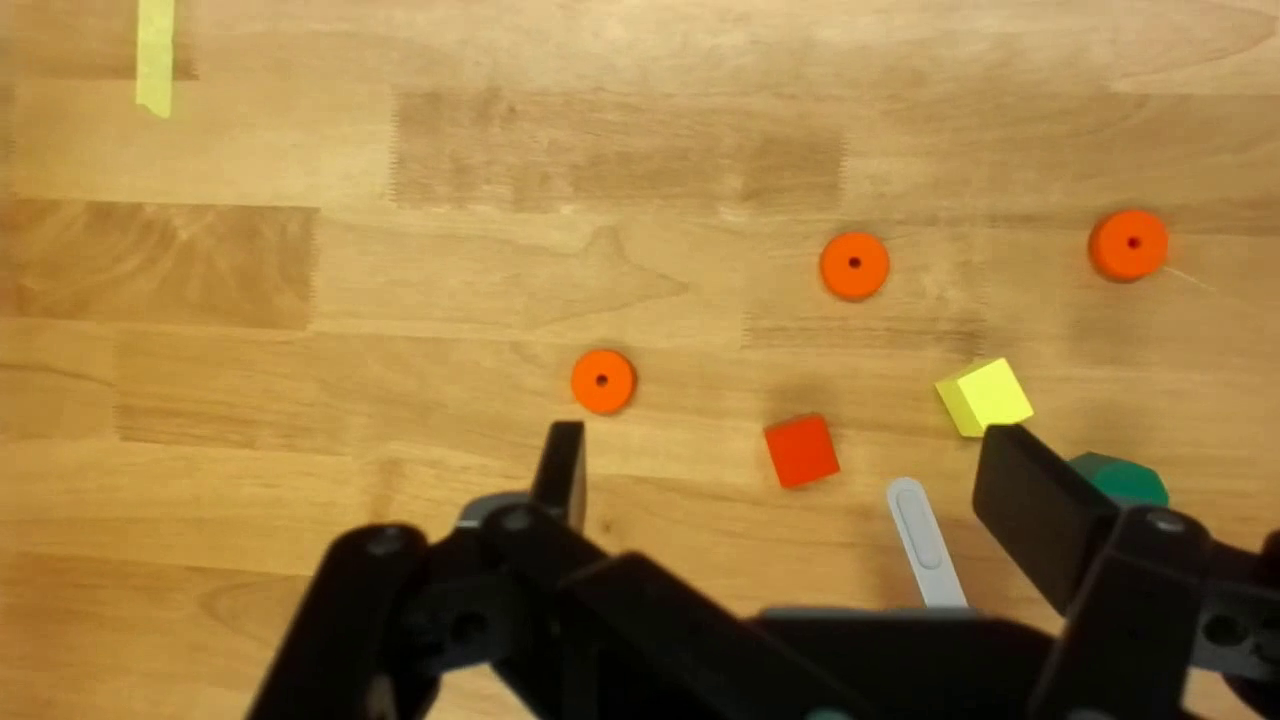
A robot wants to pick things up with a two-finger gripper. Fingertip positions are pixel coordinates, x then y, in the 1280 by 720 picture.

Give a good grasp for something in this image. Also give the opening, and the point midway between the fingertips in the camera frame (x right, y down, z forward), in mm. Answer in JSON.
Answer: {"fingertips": [[869, 532], [942, 508]], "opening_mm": 40, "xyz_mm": [140, 84, 393]}

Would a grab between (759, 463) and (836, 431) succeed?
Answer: Yes

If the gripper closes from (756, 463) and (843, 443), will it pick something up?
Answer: Yes

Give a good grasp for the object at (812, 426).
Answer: [[751, 461], [843, 432]]

